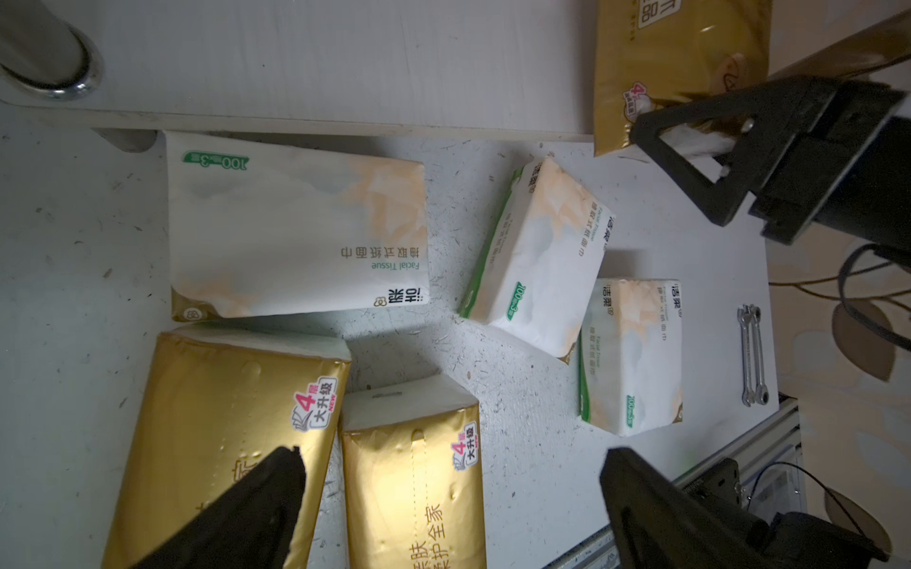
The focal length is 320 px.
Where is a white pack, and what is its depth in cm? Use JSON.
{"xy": [299, 228], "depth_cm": 17.1}
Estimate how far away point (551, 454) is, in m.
0.312
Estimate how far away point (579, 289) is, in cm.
25.7
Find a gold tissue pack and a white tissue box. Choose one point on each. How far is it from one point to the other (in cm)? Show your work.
Gold tissue pack: at (409, 425), depth: about 18.2 cm
White tissue box: at (631, 338), depth: about 28.3 cm
Difference in the image plane: about 18.6 cm
Depth difference = 28.3 - 18.2 = 10.1 cm
Total distance = sqrt(difference in the image plane^2 + depth difference^2) = sqrt(18.6^2 + 10.1^2) = 21.2 cm
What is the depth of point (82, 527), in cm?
17.5
